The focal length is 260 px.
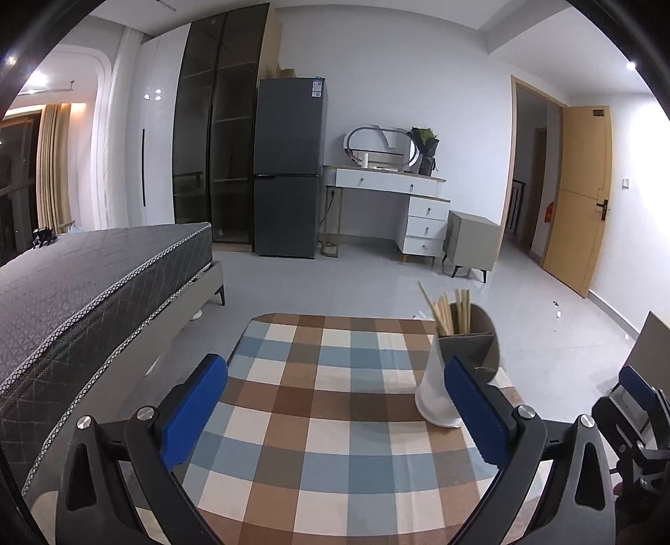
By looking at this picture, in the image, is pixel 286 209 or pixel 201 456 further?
pixel 286 209

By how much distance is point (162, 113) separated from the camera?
1.54 meters

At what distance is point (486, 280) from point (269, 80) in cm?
230.1

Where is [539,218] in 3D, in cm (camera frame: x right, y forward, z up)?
(276.0, 258.5, 91.1)

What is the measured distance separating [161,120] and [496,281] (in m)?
3.27

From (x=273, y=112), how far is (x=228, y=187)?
69.8cm

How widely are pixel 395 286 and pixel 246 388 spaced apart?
4.540ft

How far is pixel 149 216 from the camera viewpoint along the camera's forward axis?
76.69 inches

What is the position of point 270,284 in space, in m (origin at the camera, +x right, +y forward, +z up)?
(-0.398, 1.581, 0.014)

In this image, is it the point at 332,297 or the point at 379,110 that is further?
the point at 379,110

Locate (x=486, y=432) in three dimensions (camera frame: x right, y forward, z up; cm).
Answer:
(5.1, 6.6, -4.9)

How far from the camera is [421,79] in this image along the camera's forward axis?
169.3cm

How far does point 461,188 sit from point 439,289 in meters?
1.15

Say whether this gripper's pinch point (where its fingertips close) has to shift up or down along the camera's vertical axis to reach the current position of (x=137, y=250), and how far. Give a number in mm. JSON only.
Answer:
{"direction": "up", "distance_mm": 171}

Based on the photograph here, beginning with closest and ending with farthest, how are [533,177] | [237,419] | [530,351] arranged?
[237,419]
[530,351]
[533,177]

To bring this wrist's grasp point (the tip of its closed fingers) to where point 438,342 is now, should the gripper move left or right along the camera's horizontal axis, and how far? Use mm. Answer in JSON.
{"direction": "right", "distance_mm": 145}

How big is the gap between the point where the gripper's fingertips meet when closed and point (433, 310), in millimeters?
240

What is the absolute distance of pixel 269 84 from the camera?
1.39m

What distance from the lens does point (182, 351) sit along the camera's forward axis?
0.93 m

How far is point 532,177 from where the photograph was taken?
9.877 feet

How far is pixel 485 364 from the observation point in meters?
0.35

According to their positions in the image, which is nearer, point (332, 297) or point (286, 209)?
point (332, 297)

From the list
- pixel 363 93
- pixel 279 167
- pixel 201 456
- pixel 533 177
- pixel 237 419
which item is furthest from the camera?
pixel 533 177

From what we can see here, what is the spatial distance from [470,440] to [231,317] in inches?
45.26

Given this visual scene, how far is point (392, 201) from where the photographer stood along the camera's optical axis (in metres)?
2.27

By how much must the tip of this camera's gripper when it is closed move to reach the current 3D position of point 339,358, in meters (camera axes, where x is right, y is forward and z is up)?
(0.012, 0.377, -0.110)

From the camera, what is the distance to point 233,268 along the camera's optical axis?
1742mm
